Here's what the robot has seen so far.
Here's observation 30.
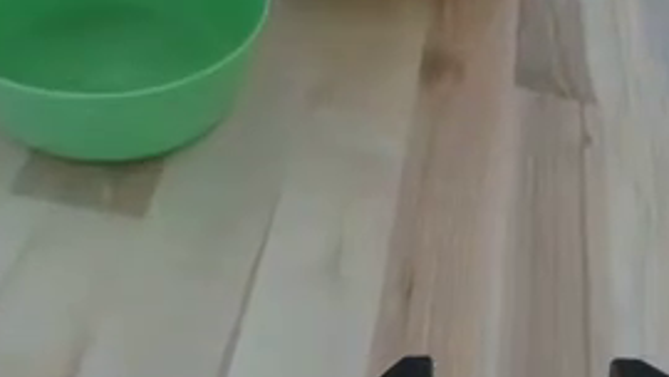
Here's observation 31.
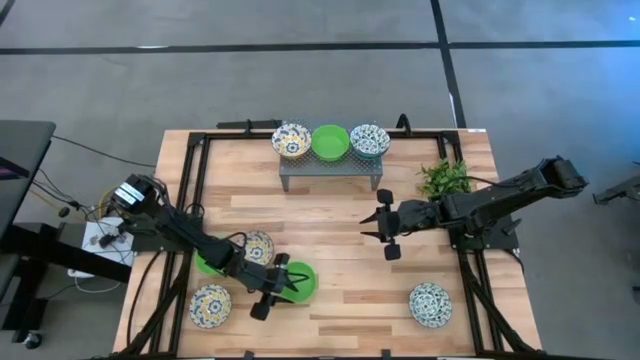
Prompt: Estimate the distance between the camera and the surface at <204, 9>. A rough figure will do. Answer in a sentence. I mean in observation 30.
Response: The camera depth at the surface at <204, 9> is 35 cm.

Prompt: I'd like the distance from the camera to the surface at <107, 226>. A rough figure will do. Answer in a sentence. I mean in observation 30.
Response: The depth of the surface at <107, 226> is 29 cm.

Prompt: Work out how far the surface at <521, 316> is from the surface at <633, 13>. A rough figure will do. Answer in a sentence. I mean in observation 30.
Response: Going straight from the surface at <521, 316> to the surface at <633, 13> covers 21 cm.

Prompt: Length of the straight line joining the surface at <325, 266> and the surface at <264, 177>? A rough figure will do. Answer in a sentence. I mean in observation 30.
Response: Between the surface at <325, 266> and the surface at <264, 177>, the distance is 5 cm.

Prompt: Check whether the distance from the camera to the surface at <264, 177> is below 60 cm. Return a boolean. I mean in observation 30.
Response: True

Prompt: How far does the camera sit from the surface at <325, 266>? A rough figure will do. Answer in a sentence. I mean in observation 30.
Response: The surface at <325, 266> sits 29 cm from the camera.

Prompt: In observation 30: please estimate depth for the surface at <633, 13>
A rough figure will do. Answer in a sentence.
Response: The camera depth at the surface at <633, 13> is 41 cm.

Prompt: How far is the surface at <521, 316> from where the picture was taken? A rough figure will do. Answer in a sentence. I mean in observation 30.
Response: Along the camera's viewing axis, the surface at <521, 316> is 28 cm out.

